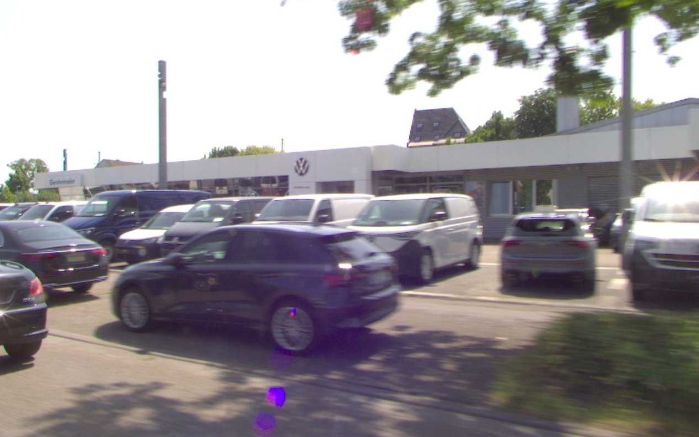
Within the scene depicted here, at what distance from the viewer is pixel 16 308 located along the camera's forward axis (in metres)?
4.94

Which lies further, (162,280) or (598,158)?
(598,158)

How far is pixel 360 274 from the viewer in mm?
6086

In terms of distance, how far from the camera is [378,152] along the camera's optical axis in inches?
1020

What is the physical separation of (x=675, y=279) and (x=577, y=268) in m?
1.75

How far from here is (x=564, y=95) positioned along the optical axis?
8186 millimetres

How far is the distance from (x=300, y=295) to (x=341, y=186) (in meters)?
22.3

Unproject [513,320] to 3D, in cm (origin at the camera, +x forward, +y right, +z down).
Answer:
(798, 234, 140)

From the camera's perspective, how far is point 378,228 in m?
11.8

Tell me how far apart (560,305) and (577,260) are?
4.15 ft

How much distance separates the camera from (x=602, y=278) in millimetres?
12651

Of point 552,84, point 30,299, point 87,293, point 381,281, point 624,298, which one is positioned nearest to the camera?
point 30,299

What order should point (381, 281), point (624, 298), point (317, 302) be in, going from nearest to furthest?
point (317, 302) → point (381, 281) → point (624, 298)

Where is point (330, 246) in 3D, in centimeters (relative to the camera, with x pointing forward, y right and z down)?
(628, -22, 31)

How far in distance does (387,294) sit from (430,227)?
220 inches

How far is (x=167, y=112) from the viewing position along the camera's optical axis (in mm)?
21787

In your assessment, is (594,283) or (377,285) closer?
(377,285)

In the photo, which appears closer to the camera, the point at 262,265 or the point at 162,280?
the point at 262,265

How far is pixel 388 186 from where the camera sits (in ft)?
93.7

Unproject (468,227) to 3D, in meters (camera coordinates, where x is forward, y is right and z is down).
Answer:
(13.83, 2.96, 0.21)

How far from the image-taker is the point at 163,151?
71.2ft

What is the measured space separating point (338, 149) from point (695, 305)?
61.7ft

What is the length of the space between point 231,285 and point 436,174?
885 inches
